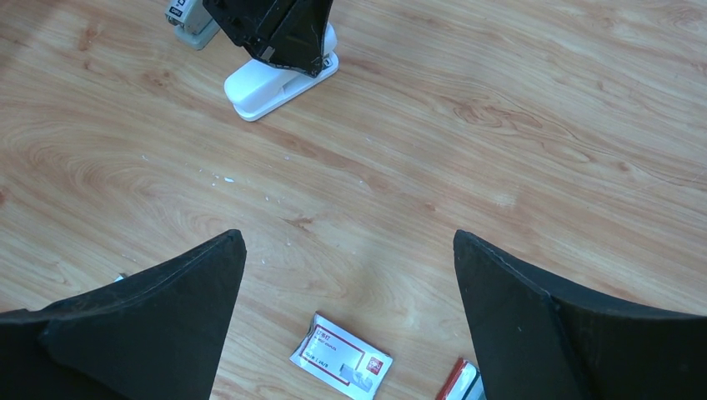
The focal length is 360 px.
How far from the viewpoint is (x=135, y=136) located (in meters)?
0.322

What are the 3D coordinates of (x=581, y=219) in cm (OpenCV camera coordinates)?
(20.1, 1.9, 30.8)

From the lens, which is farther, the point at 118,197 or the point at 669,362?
the point at 118,197

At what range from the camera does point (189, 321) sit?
0.099 metres

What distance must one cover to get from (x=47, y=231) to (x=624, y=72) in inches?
21.53

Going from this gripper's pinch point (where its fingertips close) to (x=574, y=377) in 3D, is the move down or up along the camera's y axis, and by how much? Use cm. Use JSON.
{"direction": "down", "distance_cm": 1.7}

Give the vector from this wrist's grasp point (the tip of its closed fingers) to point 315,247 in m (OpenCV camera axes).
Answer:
(-0.023, 0.023, 0.149)

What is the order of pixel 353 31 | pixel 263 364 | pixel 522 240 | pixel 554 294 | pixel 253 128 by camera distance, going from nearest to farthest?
pixel 554 294, pixel 263 364, pixel 522 240, pixel 253 128, pixel 353 31

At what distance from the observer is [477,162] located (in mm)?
320

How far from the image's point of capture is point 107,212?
303 millimetres

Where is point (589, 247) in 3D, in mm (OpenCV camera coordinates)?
(204, 42, 302)

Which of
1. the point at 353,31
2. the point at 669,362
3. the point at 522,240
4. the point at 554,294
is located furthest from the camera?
the point at 353,31

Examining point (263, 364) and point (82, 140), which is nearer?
point (263, 364)

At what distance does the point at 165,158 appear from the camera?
317 mm

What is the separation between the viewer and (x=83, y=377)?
0.203ft

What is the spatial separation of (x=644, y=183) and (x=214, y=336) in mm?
373

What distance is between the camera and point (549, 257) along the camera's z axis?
29.9 cm

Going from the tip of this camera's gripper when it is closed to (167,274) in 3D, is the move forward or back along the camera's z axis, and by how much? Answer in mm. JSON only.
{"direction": "back", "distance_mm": 52}

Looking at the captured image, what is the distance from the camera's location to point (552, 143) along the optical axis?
0.326 metres

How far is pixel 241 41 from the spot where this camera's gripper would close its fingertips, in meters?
0.153

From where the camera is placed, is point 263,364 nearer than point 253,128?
Yes

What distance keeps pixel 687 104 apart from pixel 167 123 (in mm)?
491

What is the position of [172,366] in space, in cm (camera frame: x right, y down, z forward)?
(-4.5, 4.3, 9.0)

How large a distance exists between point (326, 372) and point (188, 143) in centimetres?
22.6

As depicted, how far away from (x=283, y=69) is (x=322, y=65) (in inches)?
1.78

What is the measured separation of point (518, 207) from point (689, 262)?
147mm

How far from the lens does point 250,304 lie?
28.5 centimetres
